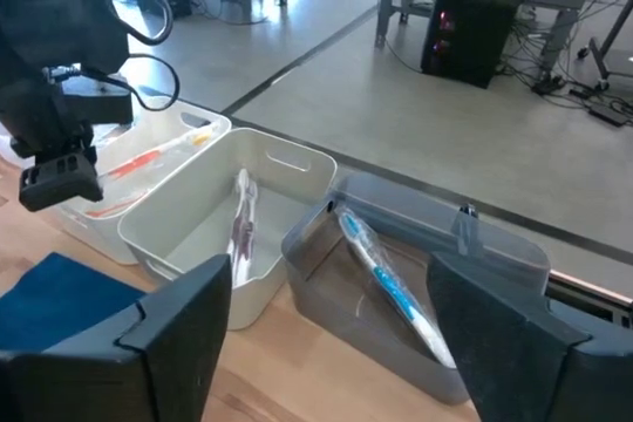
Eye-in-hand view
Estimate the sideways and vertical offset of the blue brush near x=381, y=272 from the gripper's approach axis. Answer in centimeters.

Go 6.3 centimeters right and 12.9 centimeters down.

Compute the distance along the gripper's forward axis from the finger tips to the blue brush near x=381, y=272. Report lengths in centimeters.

The blue brush near x=381, y=272 is 22.1 centimeters ahead.

